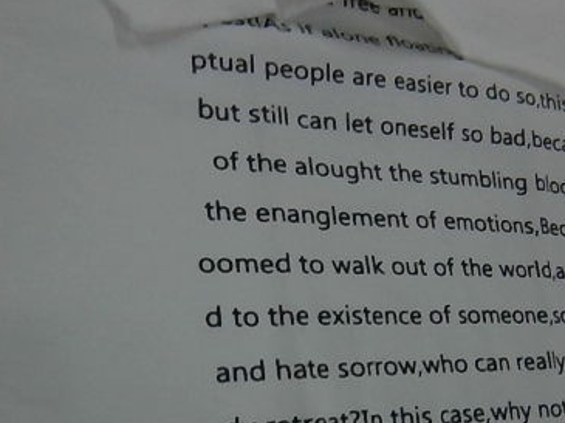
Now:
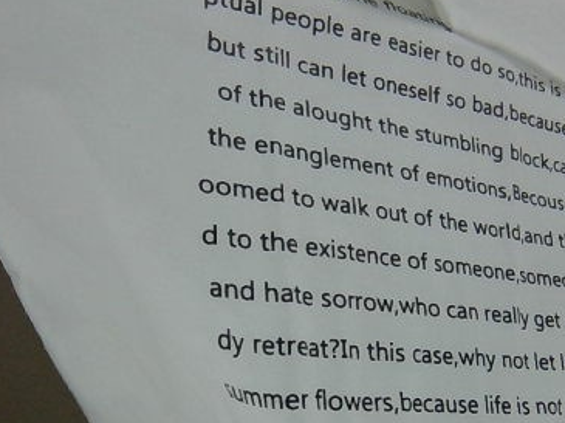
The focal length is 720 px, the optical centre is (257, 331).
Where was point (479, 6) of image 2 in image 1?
[491, 28]
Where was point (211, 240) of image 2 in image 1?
[215, 323]
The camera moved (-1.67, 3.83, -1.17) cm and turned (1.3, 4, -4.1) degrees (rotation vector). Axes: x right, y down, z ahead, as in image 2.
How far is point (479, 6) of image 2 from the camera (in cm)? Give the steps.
In image 1: (491, 28)
Lens distortion: small
Without the rotation = (491, 28) rotated by (-1.3, -4, 4.1) degrees = (454, 68)
Parallax in y = 68 − 6 = 62 px
Pixels from centre = 68 − 331 = -263 px
Depth = (focal length × move down − pixels from centre × move ahead) / parallax = (720 × 3.83 − (-263) × (-1.17)) / 62 = (2757.6 − 307.71) / 62 = 2449.89 / 62 = 39.5 cm
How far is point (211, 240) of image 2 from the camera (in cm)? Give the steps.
In image 1: (215, 323)
Lens distortion: small
Without the rotation = (215, 323) rotated by (-1.3, -4, 4.1) degrees = (164, 335)
Parallax in y = 335 − 240 = 95 px
Pixels from centre = 335 − 331 = 4 px
Depth = (focal length × move down − pixels from centre × move ahead) / parallax = (720 × 3.83 − 4 × (-1.17)) / 95 = (2757.6 − (-4.68)) / 95 = 2762.28 / 95 = 29.1 cm
